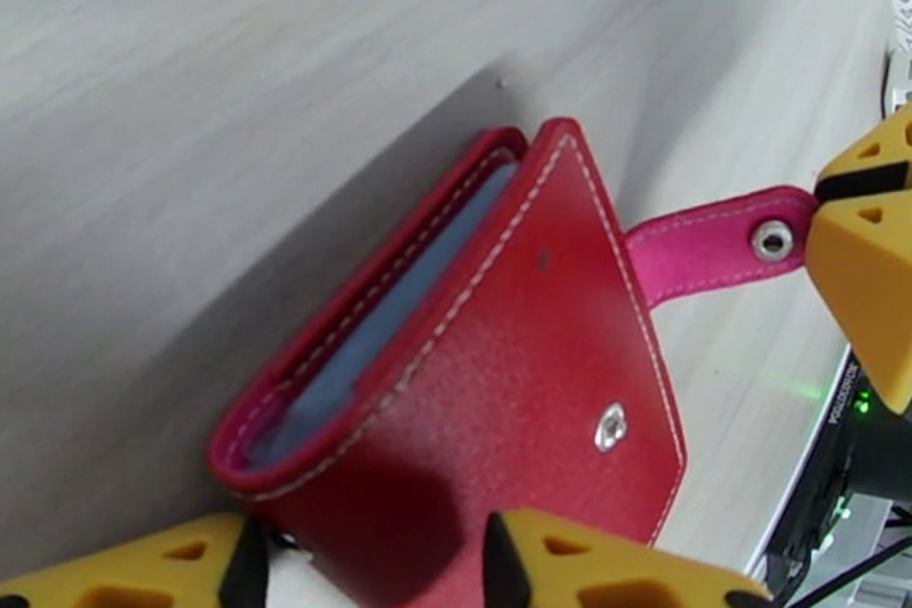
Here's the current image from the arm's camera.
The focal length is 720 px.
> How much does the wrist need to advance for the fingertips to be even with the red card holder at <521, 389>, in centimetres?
~1.8 centimetres
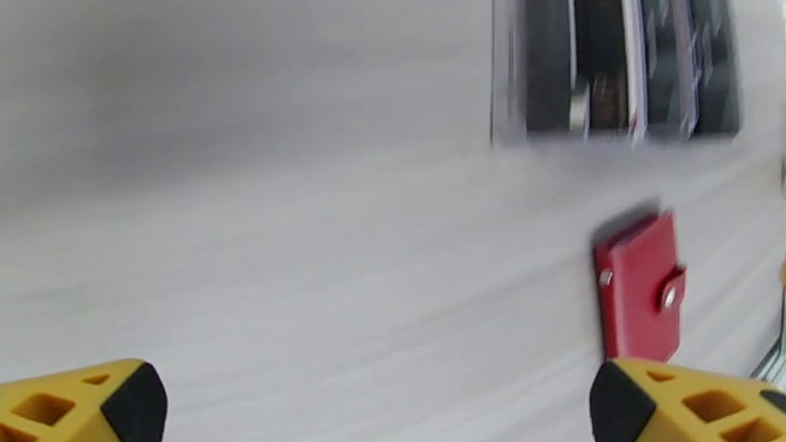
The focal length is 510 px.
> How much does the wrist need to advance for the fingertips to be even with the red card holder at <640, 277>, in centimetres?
~14.3 centimetres
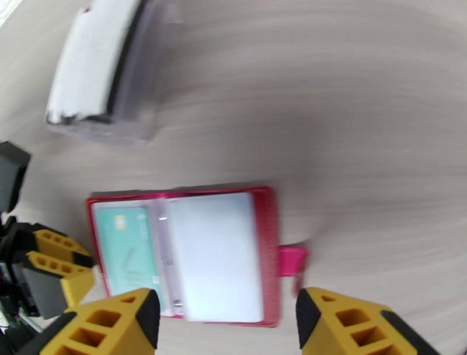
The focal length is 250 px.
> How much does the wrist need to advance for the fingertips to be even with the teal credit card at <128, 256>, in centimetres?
~7.3 centimetres
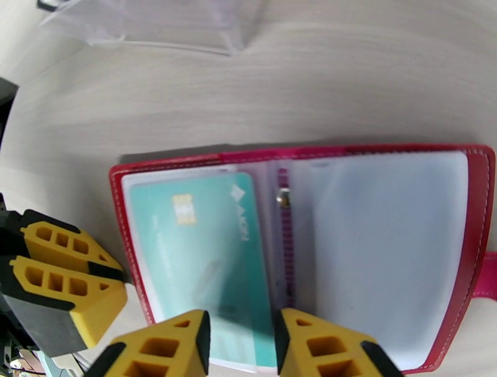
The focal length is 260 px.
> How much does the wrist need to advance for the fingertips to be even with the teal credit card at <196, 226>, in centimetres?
~2.3 centimetres
